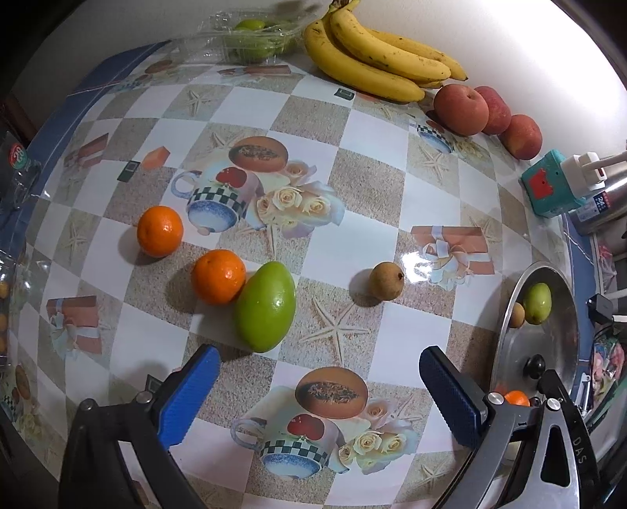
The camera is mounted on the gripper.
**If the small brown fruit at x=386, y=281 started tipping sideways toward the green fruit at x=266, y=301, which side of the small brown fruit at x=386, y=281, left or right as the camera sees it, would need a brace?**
Left.

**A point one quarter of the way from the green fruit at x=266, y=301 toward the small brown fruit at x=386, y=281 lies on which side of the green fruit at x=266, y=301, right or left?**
Right.

